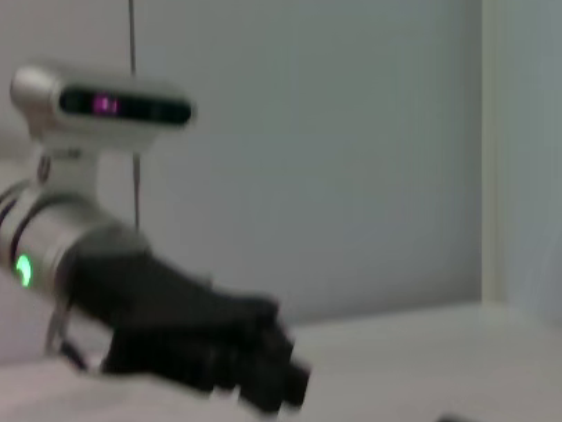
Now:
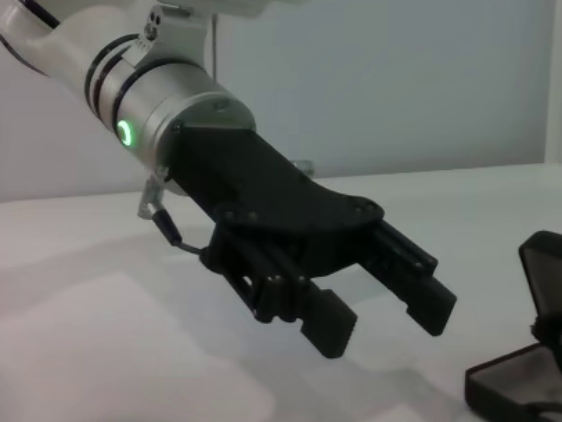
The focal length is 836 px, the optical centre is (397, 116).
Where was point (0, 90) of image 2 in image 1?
out of view
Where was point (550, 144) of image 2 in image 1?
[485, 280]
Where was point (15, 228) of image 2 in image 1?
out of view
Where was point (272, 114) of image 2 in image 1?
[197, 260]
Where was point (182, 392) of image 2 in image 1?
out of view
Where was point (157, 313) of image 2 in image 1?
out of view
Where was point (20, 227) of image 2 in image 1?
out of view
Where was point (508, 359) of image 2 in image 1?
out of view
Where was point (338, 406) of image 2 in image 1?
out of view
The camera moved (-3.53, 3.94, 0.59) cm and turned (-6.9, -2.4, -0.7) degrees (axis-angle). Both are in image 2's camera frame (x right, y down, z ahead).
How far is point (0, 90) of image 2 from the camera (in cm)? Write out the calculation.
Same point in image 1: out of view, so can't triangulate
Depth by eye ≈ 70.5 cm
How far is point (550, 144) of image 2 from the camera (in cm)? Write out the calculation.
Same point in image 1: (485, 280)
Lens distortion: small
With the camera's turn undone = (485, 280) rotated by (6.9, 2.4, 0.7) degrees = (518, 179)
Disparity in y = 179 − 144 = 35 px
Pixels from centre = 179 − 116 = 63 px
Depth = (focal length × move down − pixels from centre × move ahead) / disparity = (836 × 3.94 − 63 × 0.59) / 35 = (3293.84 − 37.17) / 35 = 3256.67 / 35 = 93.0 cm
